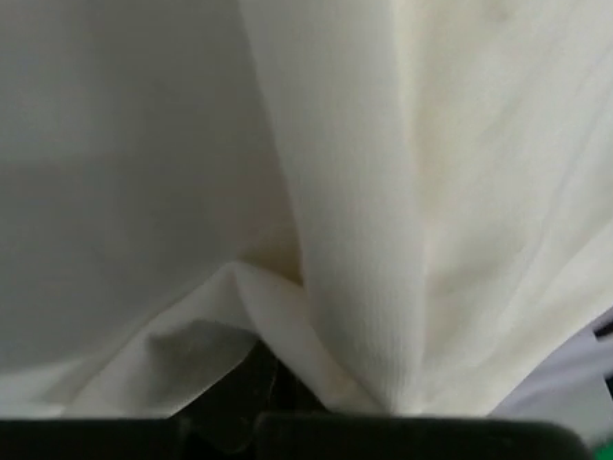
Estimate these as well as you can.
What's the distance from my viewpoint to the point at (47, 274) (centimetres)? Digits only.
8.7

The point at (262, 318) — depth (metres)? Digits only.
0.115

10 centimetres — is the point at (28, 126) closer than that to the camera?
yes

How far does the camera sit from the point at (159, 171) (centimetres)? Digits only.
7.7

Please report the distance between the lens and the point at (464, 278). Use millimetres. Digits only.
155

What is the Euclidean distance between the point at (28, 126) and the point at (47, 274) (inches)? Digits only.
1.3

